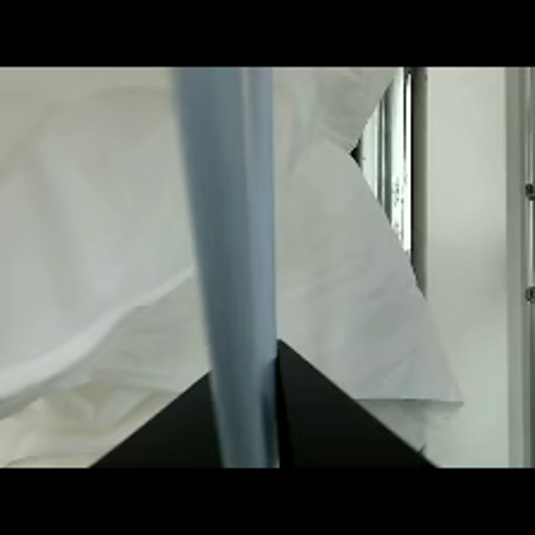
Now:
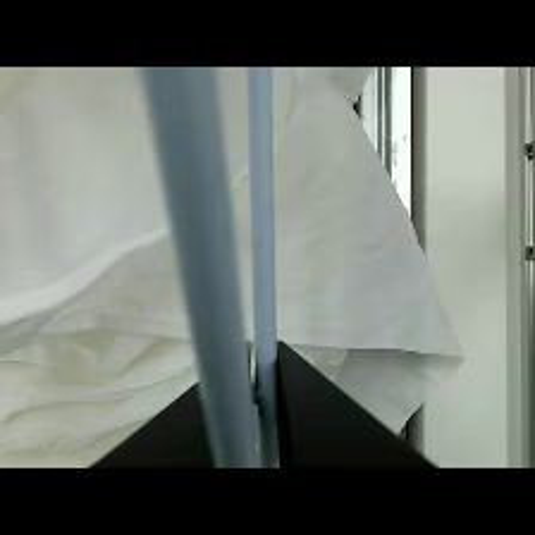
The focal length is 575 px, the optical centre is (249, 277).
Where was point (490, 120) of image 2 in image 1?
[491, 161]
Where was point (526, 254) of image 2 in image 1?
[527, 295]
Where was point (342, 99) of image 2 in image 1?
[341, 147]
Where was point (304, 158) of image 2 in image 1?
[303, 207]
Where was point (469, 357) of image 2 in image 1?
[470, 399]
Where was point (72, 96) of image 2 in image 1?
[74, 147]
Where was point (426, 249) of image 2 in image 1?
[426, 291]
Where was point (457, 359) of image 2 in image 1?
[457, 403]
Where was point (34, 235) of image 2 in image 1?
[35, 286]
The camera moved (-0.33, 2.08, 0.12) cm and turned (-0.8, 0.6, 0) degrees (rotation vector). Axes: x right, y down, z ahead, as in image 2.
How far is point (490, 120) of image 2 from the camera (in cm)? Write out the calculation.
Match in image 1: (491, 161)
Lens distortion: small
Without the rotation = (491, 161) rotated by (0.8, -0.6, 0) degrees = (485, 153)
Disparity in y = 153 - 120 = 33 px
Pixels from centre = 153 - 277 = -124 px
Depth = (focal length · move down - pixels from centre · move ahead) / disparity = (575 · 2.08 - (-124) · 0.12) / 33 = (1196 - (-14.88)) / 33 = 1210.88 / 33 = 36.7 cm
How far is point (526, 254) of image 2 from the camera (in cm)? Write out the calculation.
Match in image 1: (527, 295)
Lens distortion: small
Without the rotation = (527, 295) rotated by (0.8, -0.6, 0) degrees = (520, 287)
Disparity in y = 287 - 254 = 33 px
Pixels from centre = 287 - 277 = 10 px
Depth = (focal length · move down - pixels from centre · move ahead) / disparity = (575 · 2.08 - 10 · 0.12) / 33 = (1196 - 1.2) / 33 = 1194.8 / 33 = 36.2 cm
